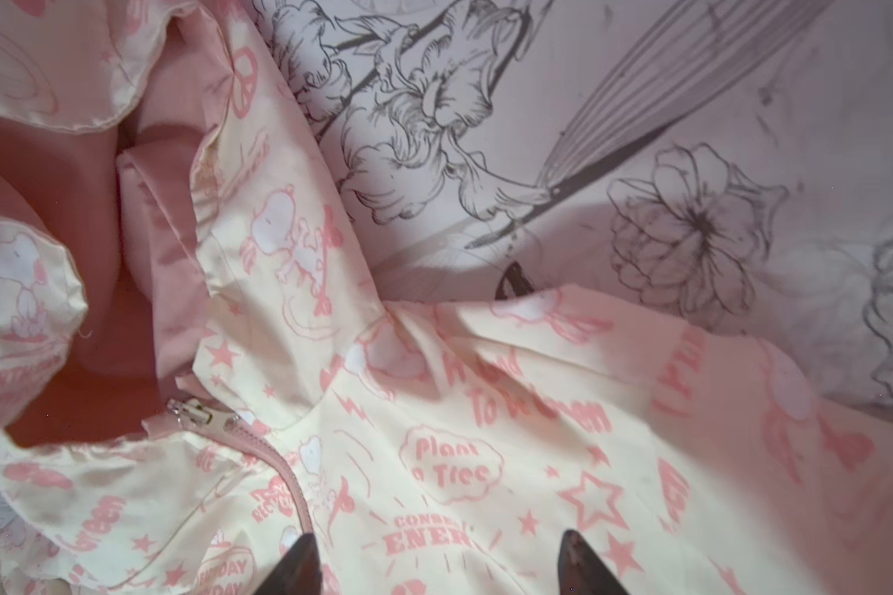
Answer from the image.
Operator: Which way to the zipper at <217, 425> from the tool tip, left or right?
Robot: left
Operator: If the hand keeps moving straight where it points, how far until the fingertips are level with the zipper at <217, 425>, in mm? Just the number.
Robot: 101
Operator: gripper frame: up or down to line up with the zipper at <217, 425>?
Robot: down
